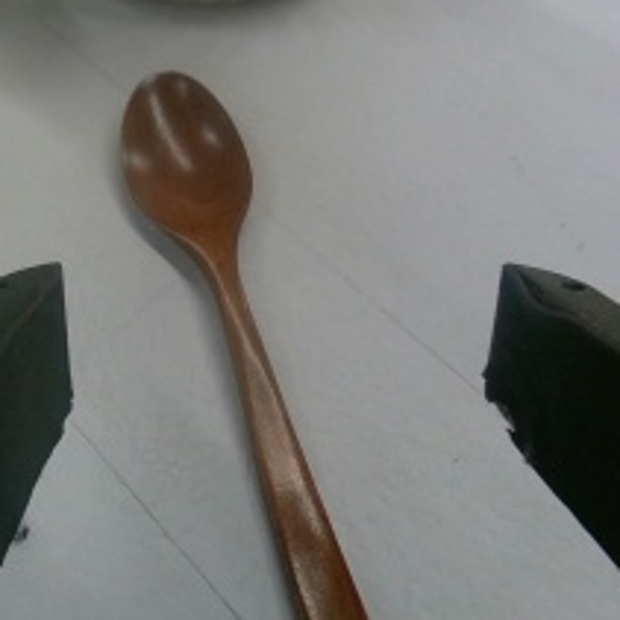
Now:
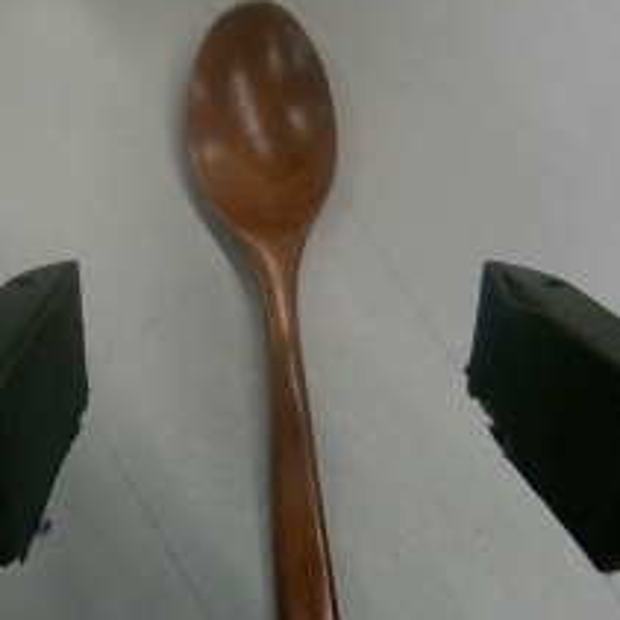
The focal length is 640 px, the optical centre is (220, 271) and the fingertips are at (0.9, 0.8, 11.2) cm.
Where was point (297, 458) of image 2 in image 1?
[270, 419]
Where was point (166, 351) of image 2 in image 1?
[133, 351]
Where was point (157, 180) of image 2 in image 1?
[104, 219]
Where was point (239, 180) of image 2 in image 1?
[175, 207]
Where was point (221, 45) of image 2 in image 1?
[140, 102]
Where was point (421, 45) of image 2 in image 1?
[301, 95]
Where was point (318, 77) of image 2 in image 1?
[222, 112]
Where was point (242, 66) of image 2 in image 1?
[159, 112]
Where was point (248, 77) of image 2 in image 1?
[165, 118]
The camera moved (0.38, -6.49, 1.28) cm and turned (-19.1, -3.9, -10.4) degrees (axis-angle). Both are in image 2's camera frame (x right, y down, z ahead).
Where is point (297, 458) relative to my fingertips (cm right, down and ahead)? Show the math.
Same point in image 1: (270, 419)
Lens distortion: small
Corrected for the turn = (270, 419) rotated by (19.1, 3.9, 10.4) degrees = (305, 215)
Parallax in y = 215 - 458 = -243 px
Pixels from centre = 215 - 271 = -56 px
Depth = (focal length × move down - pixels from centre × move ahead) / parallax = (640 × (-6.49) - (-56) × 1.28) / (-243) = (-4153.6 - (-71.68)) / (-243) = -4081.92 / (-243) = 16.8 cm
Right of the camera = (x - centre x) × depth / focal length = (297 - 220) × 16.8 / 640 = 2.0 cm
Down from the camera = (y - centre y) × depth / focal length = (458 - 271) × 16.8 / 640 = 4.9 cm
Offset = (right, down, depth) - fingertips = (2.0, 4.9, 16.8) - (0.9, 0.8, 11.2) = (1.1, 4.1, 5.6) cm
Would the fingertips close on that exact spot? no
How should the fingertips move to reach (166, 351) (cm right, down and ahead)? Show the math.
Same point in image 1: (133, 351)
Lens distortion: small
Corrected for the turn = (133, 351) rotated by (19.1, 3.9, 10.4) degrees = (183, 123)
Parallax in y = 123 - 351 = -228 px
Pixels from centre = 123 - 271 = -148 px
Depth = (focal length × move down - pixels from centre × move ahead) / parallax = (640 × (-6.49) - (-148) × 1.28) / (-228) = (-4153.6 - (-189.44)) / (-228) = -3964.16 / (-228) = 17.4 cm
Right of the camera = (x - centre x) × depth / focal length = (166 - 220) × 17.4 / 640 = -1.5 cm
Down from the camera = (y - centre y) × depth / focal length = (351 - 271) × 17.4 / 640 = 2.2 cm
Offset = (right, down, depth) - fingertips = (-1.5, 2.2, 17.4) - (0.9, 0.8, 11.2) = (-2.4, 1.4, 6.2) cm
Would the fingertips close on that exact spot? no
